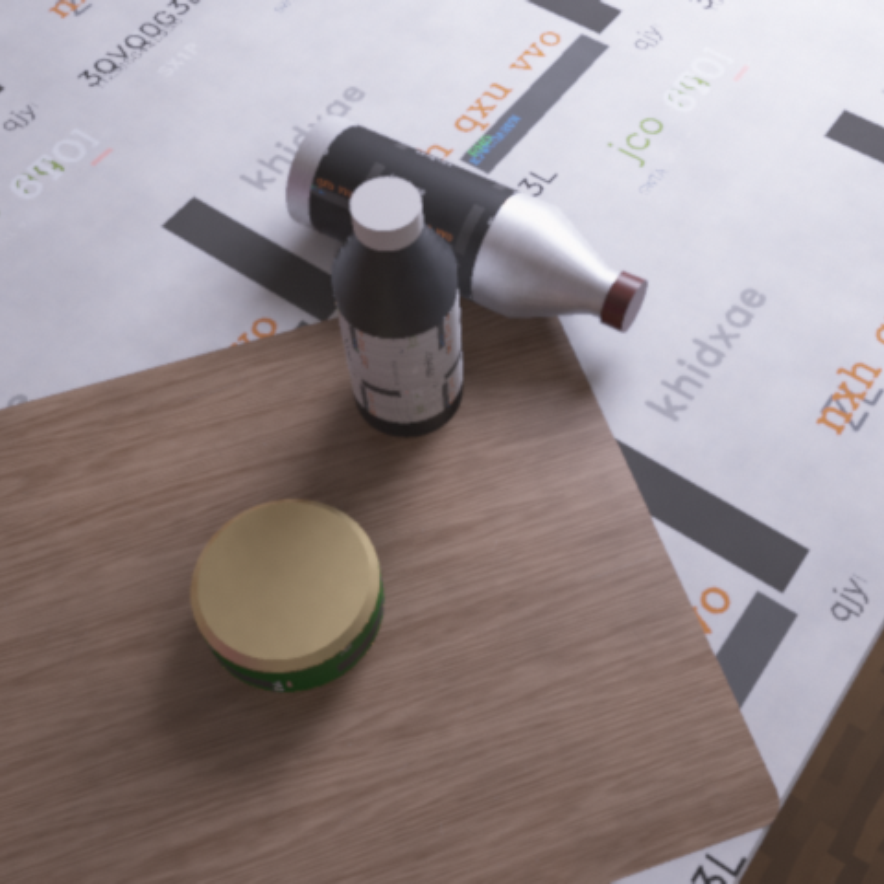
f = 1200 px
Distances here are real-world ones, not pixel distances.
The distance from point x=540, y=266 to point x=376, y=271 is 11.5 centimetres.
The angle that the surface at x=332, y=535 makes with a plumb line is 90 degrees.
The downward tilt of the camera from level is 59 degrees.
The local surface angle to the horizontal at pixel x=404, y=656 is 0 degrees.
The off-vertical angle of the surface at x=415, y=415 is 0 degrees.
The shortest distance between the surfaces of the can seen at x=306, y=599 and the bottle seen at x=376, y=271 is 6.2 centimetres.
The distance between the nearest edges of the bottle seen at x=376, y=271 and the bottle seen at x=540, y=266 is 2.5 centimetres.
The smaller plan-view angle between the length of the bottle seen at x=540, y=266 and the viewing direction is 55 degrees.
